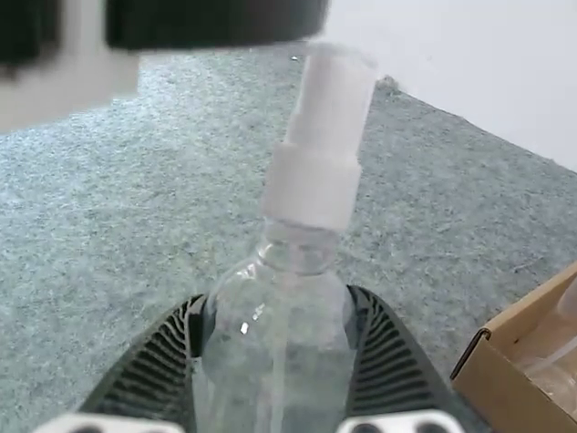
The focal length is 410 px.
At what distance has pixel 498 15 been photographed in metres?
0.41

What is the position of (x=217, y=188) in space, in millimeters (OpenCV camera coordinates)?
(-56, -22, 327)

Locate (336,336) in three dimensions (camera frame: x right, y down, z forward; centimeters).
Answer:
(1.4, 3.4, 11.6)

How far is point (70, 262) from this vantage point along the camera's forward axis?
27.1 centimetres

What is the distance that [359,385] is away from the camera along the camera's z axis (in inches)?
3.71

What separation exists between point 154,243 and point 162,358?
0.636 feet

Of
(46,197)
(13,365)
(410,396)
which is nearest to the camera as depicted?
(410,396)

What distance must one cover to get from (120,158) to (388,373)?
31.7cm

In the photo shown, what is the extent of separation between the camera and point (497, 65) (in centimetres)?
42.4

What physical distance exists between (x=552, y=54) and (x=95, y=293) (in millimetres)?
438

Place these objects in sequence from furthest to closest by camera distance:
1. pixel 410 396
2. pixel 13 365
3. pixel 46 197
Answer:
pixel 46 197
pixel 13 365
pixel 410 396

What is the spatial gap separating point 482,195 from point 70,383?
326mm

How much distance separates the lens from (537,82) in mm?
404

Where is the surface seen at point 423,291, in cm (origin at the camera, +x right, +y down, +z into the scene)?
(8.9, 4.9, 26.9)

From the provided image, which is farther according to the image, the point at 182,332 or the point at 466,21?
the point at 466,21

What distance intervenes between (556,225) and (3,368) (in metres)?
0.39

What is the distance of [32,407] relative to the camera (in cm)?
20.6

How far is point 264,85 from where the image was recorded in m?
0.45

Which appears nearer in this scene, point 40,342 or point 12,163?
point 40,342

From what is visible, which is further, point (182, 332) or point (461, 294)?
point (461, 294)

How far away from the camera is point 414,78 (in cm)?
49.2

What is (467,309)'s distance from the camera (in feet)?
0.85

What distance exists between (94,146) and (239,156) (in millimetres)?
126
